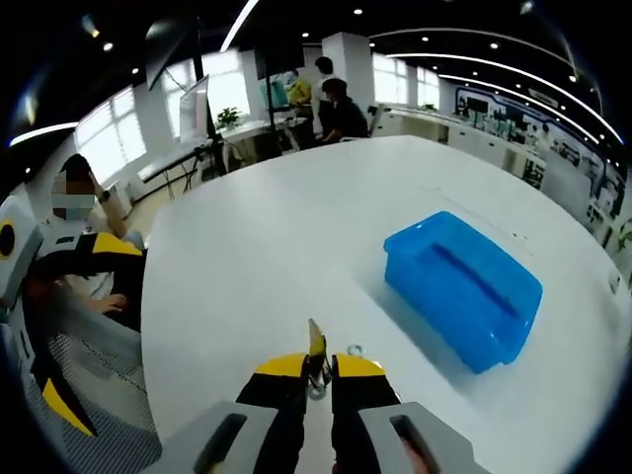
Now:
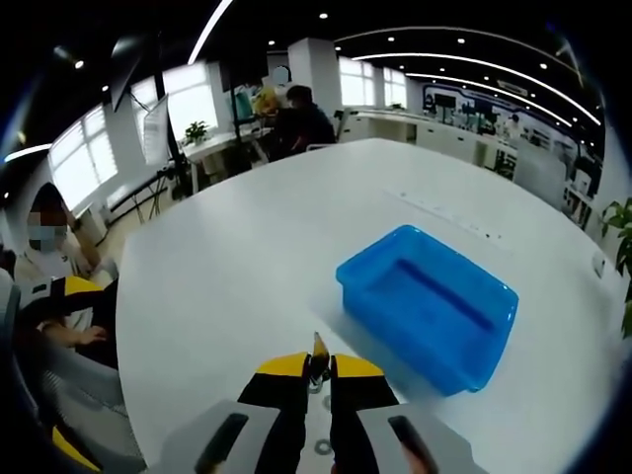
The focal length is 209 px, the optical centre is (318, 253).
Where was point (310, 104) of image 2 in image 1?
[345, 97]
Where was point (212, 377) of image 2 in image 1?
[247, 338]
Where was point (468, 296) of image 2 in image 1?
[496, 282]
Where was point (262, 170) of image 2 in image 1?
[296, 156]
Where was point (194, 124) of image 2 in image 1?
[226, 110]
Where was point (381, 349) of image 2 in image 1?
[417, 320]
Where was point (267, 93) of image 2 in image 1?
[301, 83]
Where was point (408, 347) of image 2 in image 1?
[444, 316]
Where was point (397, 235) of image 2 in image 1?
[436, 219]
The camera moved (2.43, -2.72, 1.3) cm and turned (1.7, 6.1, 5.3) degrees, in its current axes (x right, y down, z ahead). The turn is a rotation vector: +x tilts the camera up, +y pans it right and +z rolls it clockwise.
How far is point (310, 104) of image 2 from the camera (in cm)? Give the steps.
In image 1: (345, 97)
Lens distortion: too large to triangulate
Depth ≈ 154.5 cm
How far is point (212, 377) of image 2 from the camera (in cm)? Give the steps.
In image 1: (247, 338)
Lens distortion: too large to triangulate
Depth ≈ 16.3 cm
